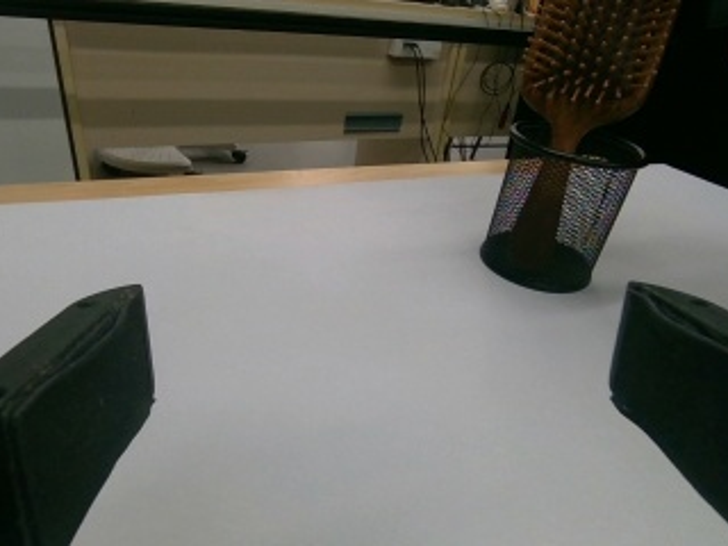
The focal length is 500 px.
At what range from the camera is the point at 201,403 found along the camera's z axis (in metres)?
0.226

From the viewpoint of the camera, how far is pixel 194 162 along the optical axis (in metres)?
2.041

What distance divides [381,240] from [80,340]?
1.089ft

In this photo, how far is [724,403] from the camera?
7.3cm

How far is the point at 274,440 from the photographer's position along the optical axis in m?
0.215

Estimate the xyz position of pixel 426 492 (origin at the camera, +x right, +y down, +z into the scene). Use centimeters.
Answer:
(2.5, 9.0, 20.4)

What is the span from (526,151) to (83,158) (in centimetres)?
129.0

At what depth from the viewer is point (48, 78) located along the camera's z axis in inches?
44.70

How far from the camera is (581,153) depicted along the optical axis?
1.212 ft

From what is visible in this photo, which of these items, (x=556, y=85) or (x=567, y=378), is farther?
(x=556, y=85)

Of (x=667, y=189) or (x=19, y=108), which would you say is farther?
(x=19, y=108)

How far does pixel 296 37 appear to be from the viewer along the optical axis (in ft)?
4.518

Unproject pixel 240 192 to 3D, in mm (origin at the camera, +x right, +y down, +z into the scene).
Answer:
(-112, -73, 438)

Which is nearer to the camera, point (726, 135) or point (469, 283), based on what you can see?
point (469, 283)

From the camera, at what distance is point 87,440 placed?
69 millimetres

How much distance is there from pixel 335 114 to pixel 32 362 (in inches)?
62.79

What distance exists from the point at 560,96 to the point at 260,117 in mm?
1256
